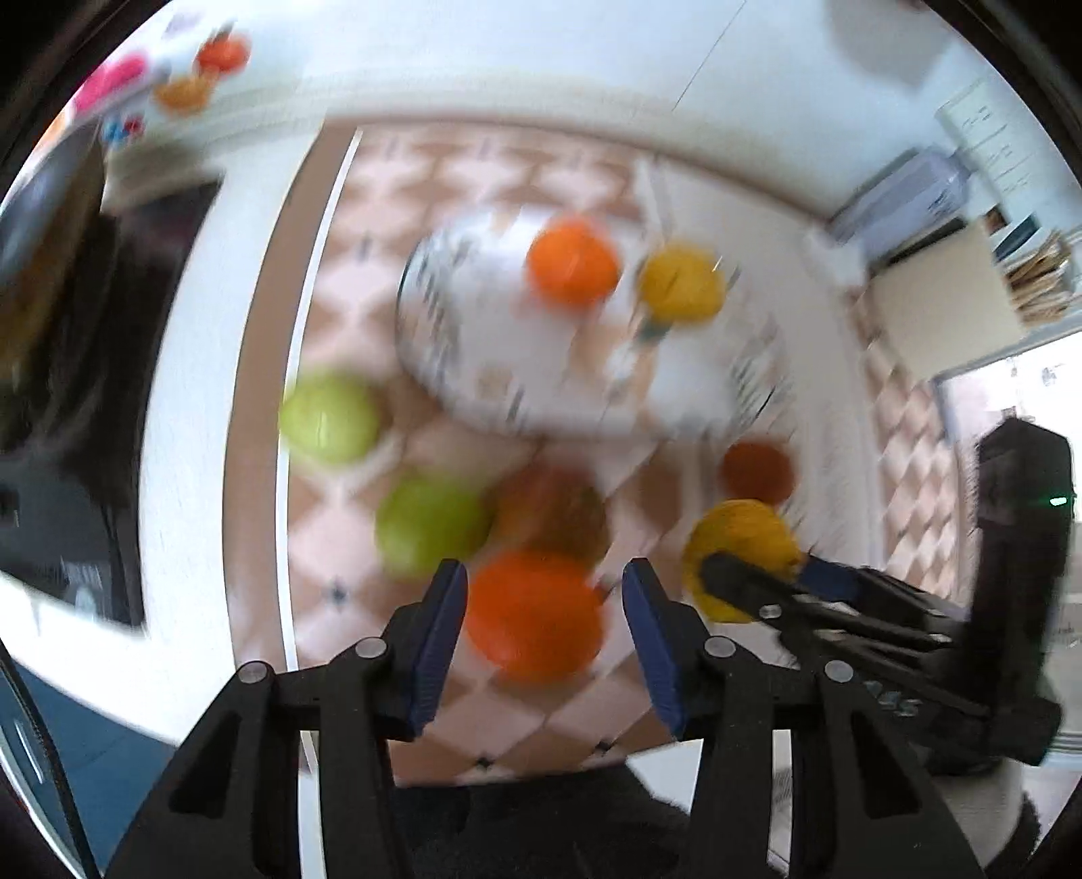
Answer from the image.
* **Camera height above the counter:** 0.251 m
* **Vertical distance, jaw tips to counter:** 0.120 m
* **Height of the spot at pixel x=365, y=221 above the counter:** 0.000 m
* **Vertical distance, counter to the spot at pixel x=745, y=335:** 0.016 m
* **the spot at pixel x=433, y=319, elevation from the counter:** 0.016 m
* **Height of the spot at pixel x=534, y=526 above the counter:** 0.055 m
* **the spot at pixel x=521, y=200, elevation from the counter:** 0.000 m
